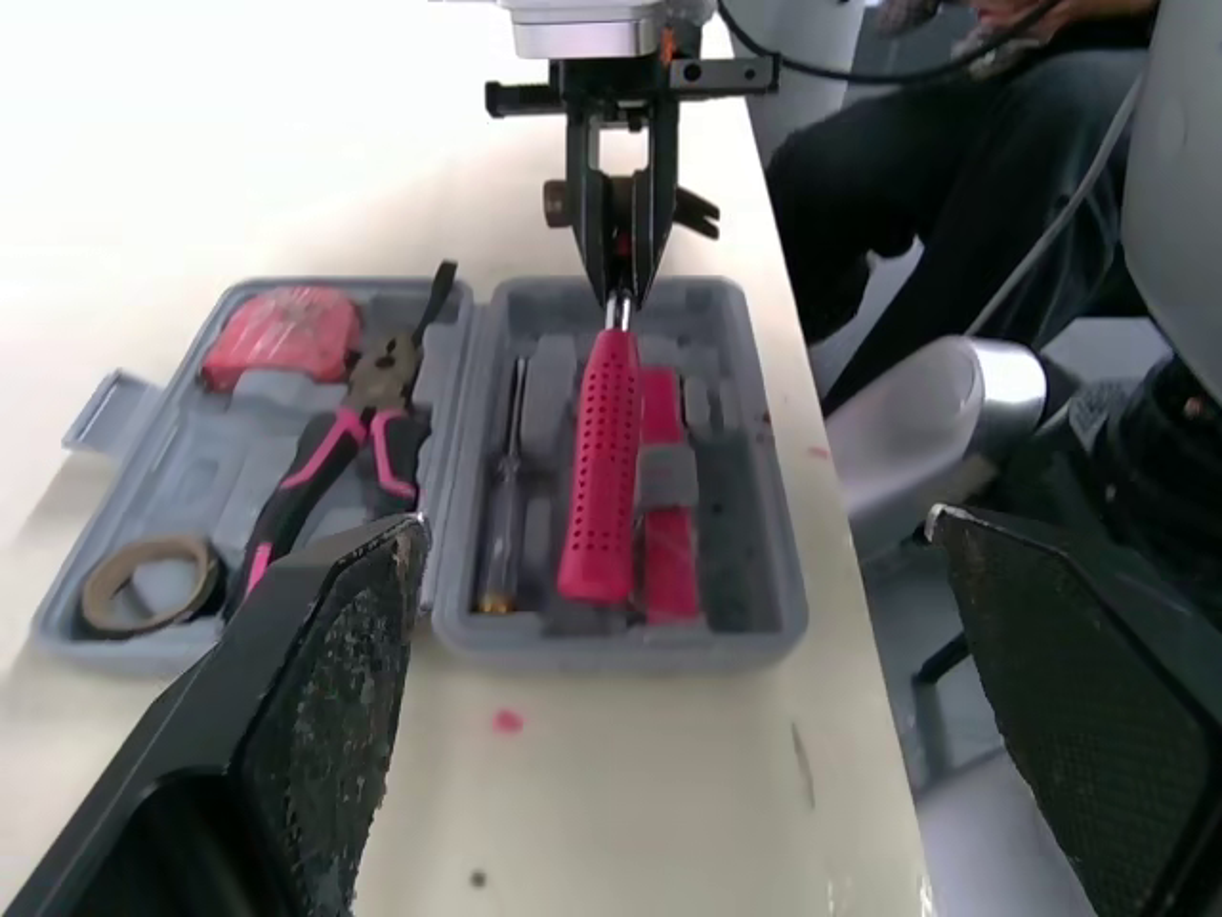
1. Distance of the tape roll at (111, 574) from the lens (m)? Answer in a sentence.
From the viewpoint of this photo, the tape roll at (111, 574) is 0.250m away.
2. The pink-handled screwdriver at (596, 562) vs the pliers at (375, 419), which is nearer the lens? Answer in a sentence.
Measured from the camera, the closer of the pink-handled screwdriver at (596, 562) and the pliers at (375, 419) is the pink-handled screwdriver.
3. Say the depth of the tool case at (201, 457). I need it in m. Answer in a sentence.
Along the camera's viewing axis, the tool case at (201, 457) is 0.294m out.
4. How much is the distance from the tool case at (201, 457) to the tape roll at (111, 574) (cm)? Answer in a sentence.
The estimated distance from the tape roll at (111, 574) to the tool case at (201, 457) is 5.9cm.
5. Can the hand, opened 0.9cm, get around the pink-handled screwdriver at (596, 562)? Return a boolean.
false
